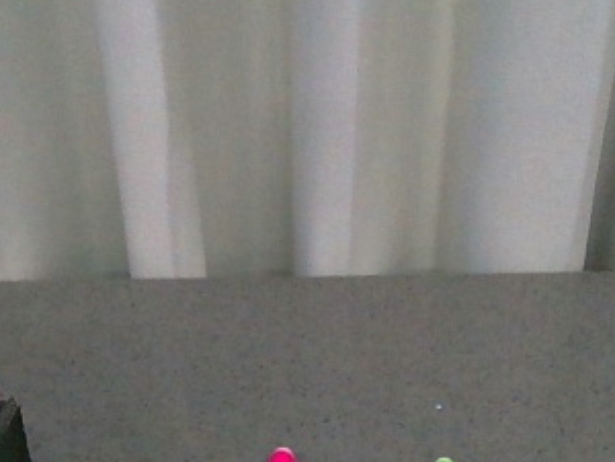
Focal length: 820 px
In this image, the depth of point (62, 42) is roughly 63.1 cm.
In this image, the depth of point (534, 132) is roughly 63.0 cm.
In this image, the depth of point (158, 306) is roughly 63.8 cm.
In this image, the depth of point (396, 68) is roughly 61.3 cm.
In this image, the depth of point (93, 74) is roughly 64.3 cm.
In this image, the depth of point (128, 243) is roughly 67.6 cm.
